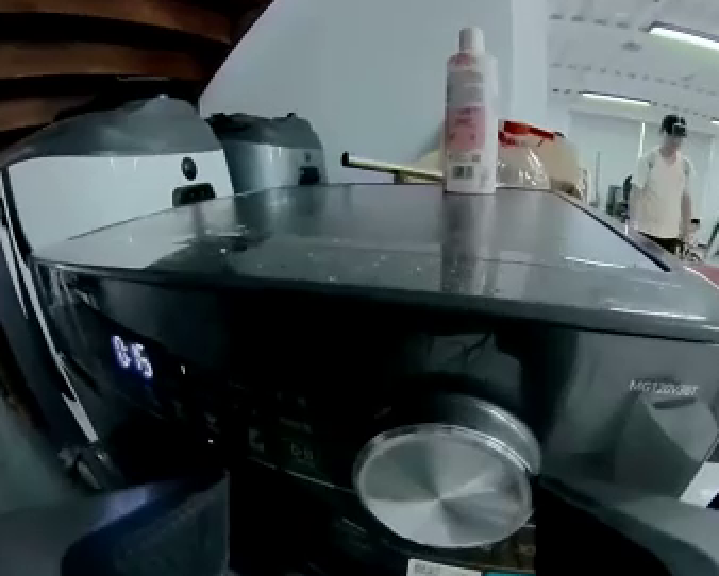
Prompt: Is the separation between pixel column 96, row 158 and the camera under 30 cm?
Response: No.

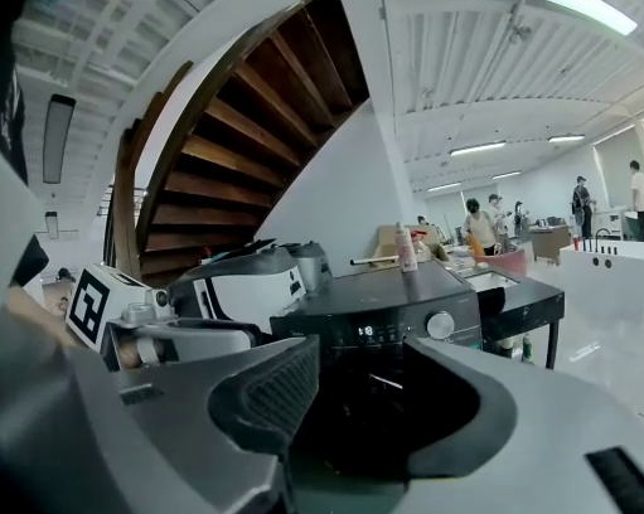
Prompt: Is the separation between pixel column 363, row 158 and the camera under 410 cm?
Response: Yes.

